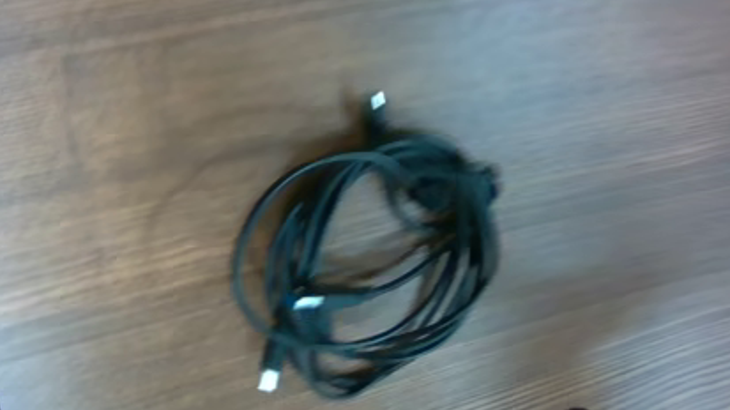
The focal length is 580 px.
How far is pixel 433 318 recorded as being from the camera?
0.312 metres

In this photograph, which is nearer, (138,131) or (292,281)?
(138,131)

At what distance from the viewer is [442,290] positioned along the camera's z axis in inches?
12.06

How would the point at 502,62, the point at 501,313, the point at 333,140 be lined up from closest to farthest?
the point at 333,140 < the point at 502,62 < the point at 501,313

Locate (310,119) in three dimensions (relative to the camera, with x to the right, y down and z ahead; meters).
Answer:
(-0.024, -0.037, 0.248)

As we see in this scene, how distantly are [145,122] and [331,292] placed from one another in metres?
0.118

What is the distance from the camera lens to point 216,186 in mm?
238

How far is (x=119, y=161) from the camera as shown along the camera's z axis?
8.50 inches

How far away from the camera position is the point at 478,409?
1.184 ft

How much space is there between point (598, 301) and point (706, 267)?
0.303 ft

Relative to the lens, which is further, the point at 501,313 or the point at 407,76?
the point at 501,313

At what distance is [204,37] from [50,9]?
0.055 metres

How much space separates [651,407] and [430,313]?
240 millimetres

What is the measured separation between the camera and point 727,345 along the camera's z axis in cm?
46.2

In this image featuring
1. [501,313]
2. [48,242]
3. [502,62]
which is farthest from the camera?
[501,313]

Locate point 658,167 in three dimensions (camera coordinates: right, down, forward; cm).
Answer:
(16.8, -2.2, 35.8)

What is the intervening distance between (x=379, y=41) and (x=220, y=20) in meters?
0.070

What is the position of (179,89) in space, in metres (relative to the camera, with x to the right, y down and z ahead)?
(-0.073, -0.045, 0.219)

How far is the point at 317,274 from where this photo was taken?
27.4 centimetres

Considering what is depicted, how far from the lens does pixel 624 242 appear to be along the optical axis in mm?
369

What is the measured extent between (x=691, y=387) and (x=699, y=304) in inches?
3.13

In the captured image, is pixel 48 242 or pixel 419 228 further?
pixel 419 228

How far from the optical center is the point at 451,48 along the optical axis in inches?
10.59
